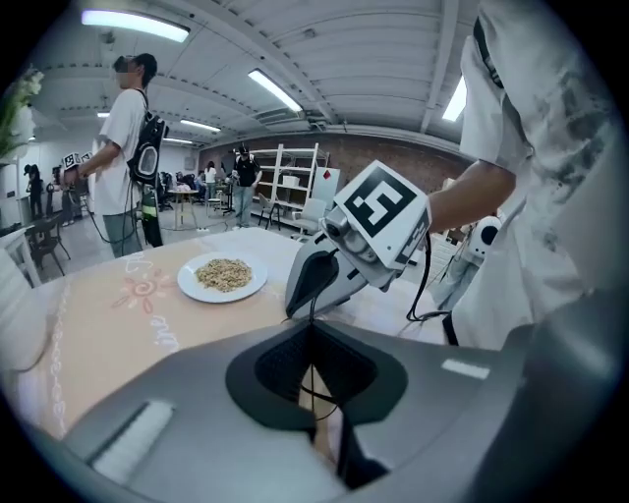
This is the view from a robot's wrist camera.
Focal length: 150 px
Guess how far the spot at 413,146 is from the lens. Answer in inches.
Approximately 94.6 in.
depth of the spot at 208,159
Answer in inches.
Estimated at 182.0 in.
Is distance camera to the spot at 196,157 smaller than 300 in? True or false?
true
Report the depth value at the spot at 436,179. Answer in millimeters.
The camera is 2333 mm from the spot at 436,179.
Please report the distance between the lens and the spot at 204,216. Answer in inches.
I'd estimate 129.4 in.
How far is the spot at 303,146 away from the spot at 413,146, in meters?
2.661 m or so.
